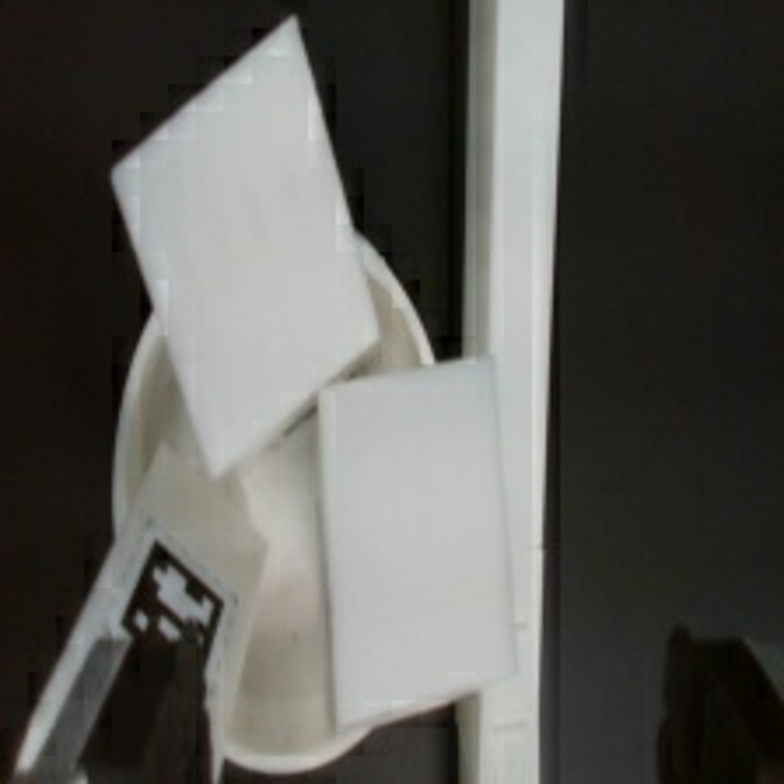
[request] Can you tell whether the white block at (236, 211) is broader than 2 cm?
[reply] yes
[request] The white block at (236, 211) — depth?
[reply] It's roughly 3.8 in from the lens.
